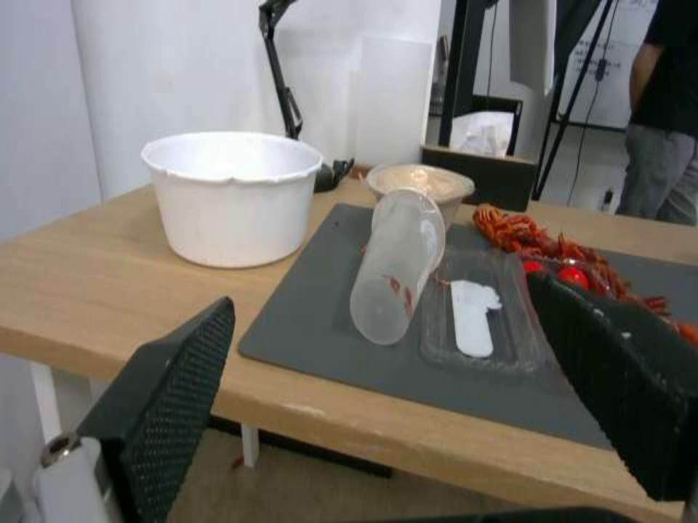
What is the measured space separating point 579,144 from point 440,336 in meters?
2.77

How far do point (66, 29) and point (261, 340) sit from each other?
96.1cm

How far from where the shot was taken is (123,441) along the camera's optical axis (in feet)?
0.22

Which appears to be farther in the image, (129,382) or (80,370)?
(80,370)

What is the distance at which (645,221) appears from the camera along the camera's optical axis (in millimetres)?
764

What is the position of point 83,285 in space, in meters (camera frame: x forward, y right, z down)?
(0.382, -0.287, 0.017)

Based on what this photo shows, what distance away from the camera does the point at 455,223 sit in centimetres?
63.5

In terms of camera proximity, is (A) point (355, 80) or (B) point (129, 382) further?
(A) point (355, 80)

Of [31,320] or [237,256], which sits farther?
[237,256]

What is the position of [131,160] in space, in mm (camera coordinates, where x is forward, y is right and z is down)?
(1018, -627, -225)

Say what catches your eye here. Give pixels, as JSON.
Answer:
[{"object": "clear plastic cup", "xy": [399, 266]}]

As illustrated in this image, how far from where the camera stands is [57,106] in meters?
0.88

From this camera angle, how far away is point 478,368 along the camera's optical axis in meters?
0.32

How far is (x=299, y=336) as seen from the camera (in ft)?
1.11

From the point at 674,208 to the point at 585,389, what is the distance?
2164 mm

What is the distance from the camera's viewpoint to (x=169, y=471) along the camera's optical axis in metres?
0.08

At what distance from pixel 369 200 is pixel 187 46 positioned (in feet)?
1.88

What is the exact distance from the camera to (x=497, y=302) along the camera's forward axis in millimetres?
402
